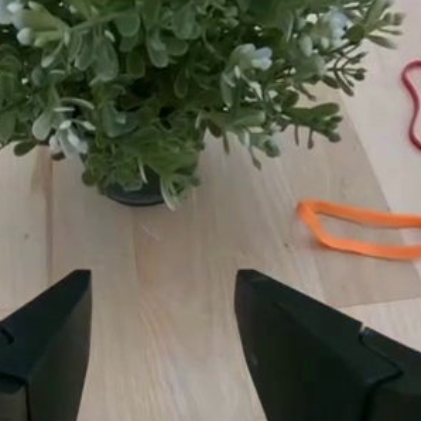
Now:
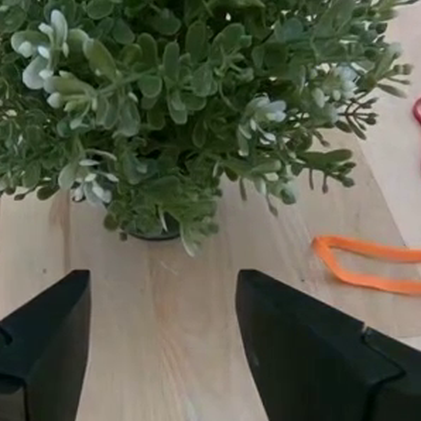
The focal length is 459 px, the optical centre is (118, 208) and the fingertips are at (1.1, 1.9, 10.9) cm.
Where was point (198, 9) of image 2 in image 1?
out of view
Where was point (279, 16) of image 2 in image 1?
out of view
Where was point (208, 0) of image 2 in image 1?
out of view
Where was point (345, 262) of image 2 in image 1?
[329, 227]
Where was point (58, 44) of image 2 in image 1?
out of view
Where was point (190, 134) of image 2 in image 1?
[171, 85]
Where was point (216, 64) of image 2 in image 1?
[199, 3]
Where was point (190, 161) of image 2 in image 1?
[172, 117]
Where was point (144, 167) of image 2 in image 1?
[123, 117]
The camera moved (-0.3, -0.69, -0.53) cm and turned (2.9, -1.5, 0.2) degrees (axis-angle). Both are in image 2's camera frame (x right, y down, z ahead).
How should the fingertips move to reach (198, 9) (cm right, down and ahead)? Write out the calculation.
Match in image 1: out of view, so can't triangulate
Estimated depth ~ 12.5 cm
Right of the camera = (x - centre x) * depth / focal length = (198 - 118) * 12.5 / 459 = 2.2 cm
Down from the camera = (y - centre y) * depth / focal length = (9 - 208) * 12.5 / 459 = -5.4 cm
From the fingertips = (right, down, depth) - fingertips = (2.2, -5.4, 12.5) - (1.1, 1.9, 10.9) = (1.1, -7.3, 1.6) cm
If I closed now, would that point be between the fingertips? no
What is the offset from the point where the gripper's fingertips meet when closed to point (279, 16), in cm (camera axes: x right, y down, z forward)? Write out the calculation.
Match in image 1: out of view, so can't triangulate
Estimated depth ~ 12.4 cm
Right of the camera = (x - centre x) * depth / focal length = (279 - 118) * 12.4 / 459 = 4.3 cm
Down from the camera = (y - centre y) * depth / focal length = (16 - 208) * 12.4 / 459 = -5.2 cm
From the fingertips = (right, down, depth) - fingertips = (4.3, -5.2, 12.4) - (1.1, 1.9, 10.9) = (3.2, -7.1, 1.5) cm
If I closed now, would that point be between the fingertips? no
